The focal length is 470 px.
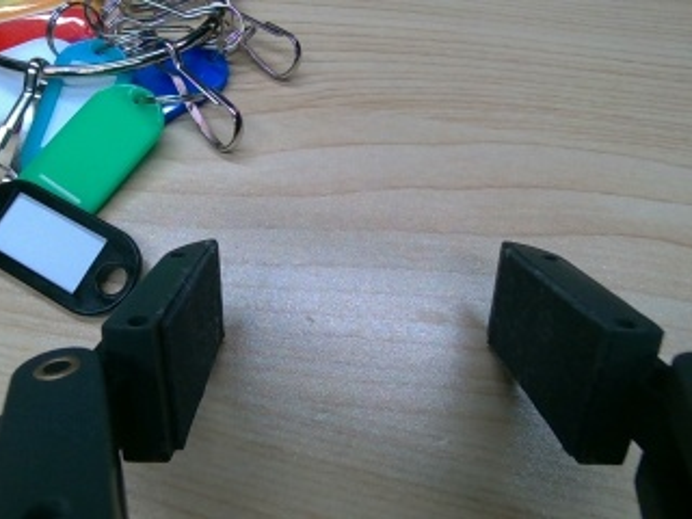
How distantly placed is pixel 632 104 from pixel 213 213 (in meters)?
0.130

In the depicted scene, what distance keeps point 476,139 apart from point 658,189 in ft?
0.166

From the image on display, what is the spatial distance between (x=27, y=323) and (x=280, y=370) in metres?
0.059

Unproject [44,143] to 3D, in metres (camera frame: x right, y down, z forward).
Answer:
(-0.080, -0.031, 0.120)

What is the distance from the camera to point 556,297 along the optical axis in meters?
0.076

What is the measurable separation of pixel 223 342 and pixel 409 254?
0.164 feet

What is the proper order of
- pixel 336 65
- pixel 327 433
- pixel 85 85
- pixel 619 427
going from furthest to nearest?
pixel 336 65
pixel 85 85
pixel 327 433
pixel 619 427

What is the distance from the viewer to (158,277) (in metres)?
0.077

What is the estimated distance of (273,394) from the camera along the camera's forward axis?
100mm

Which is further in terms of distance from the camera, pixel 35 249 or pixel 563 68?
pixel 563 68

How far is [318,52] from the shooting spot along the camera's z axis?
0.152 meters

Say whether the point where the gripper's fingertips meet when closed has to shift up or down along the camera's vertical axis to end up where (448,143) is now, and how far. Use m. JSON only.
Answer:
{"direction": "up", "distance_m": 0.042}

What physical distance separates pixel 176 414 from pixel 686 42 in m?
0.194

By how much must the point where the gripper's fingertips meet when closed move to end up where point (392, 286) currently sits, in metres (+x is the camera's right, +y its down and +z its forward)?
(0.009, -0.002, 0.001)

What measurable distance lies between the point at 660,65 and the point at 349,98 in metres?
0.103

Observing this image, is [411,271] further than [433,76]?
No

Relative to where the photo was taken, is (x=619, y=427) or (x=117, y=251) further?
(x=117, y=251)

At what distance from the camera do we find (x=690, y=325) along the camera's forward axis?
0.376 ft

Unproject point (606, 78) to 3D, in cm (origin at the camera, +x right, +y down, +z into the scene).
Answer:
(8.2, -5.7, 15.3)

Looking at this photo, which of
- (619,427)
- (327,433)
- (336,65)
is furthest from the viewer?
(336,65)

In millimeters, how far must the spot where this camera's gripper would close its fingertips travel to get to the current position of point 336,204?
26

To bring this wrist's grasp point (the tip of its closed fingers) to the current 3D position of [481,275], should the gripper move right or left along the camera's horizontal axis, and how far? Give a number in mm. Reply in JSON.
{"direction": "right", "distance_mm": 31}

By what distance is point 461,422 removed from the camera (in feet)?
0.328

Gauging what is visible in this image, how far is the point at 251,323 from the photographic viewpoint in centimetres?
10.7

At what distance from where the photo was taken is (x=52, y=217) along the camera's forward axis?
0.355 ft

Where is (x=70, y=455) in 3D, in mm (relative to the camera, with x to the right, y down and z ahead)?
(-29, 21, 47)

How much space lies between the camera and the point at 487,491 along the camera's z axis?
9.4cm
